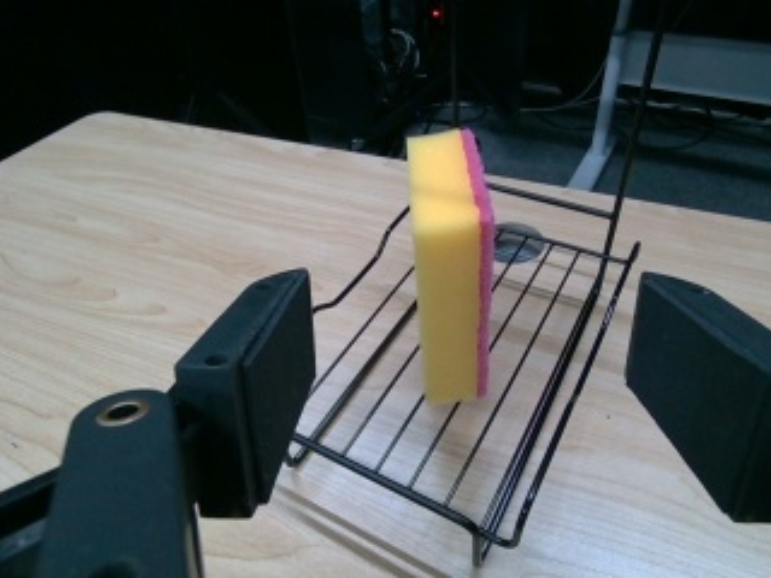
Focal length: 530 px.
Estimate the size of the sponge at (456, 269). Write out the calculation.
Real span ≈ 12.3 cm
Edge pixels: (445, 134), (467, 398)
Span in the image = sqrt((467 - 445)^2 + (398 - 134)^2) = 265 px
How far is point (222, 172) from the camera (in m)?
0.508
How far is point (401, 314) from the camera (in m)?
0.352
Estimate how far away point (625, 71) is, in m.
1.457
